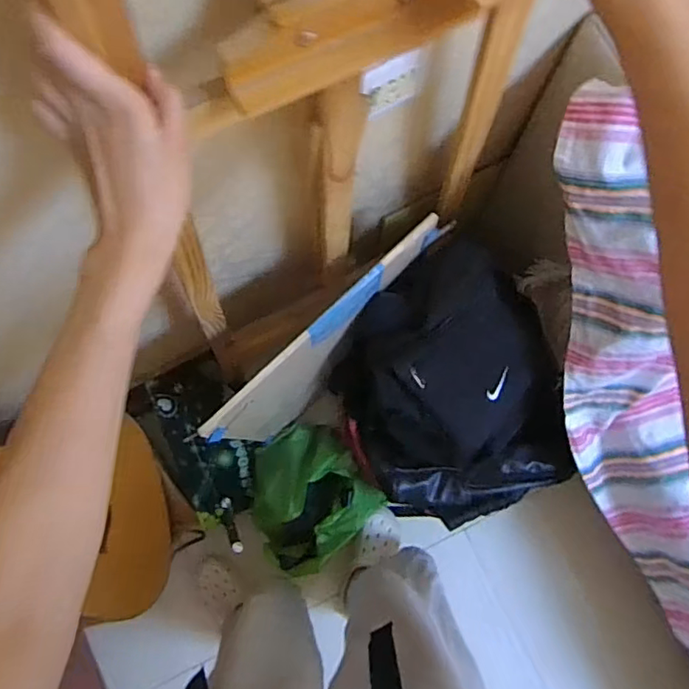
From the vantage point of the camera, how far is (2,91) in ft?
1.248

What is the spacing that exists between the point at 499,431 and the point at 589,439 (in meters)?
0.146

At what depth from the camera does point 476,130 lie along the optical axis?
0.676m

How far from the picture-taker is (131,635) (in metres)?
1.184

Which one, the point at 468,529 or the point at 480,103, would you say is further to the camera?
the point at 468,529

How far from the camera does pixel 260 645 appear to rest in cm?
77.0

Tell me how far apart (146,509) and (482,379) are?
0.785m

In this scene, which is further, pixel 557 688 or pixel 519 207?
pixel 557 688

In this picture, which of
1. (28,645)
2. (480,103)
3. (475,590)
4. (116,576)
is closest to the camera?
(28,645)

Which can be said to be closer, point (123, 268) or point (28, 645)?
point (28, 645)

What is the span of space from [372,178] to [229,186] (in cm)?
25.8

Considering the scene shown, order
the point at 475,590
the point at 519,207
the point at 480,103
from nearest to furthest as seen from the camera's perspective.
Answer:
the point at 480,103 < the point at 519,207 < the point at 475,590

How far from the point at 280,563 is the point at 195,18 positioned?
1110 mm

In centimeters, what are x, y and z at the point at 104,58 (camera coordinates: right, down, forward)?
(-12.9, -15.4, 30.5)

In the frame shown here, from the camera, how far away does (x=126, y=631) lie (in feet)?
3.896

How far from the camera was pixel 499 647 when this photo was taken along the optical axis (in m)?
1.336

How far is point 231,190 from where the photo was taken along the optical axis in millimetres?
659

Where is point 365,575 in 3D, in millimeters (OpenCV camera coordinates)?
(42, 473, 1174)

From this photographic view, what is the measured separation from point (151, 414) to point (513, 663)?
39.21 inches

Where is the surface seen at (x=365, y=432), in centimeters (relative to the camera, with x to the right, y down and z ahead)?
(4.0, 16.8, 109.6)

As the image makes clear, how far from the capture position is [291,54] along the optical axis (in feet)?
1.197

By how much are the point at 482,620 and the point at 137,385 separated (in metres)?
0.966

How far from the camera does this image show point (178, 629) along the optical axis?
1216 millimetres
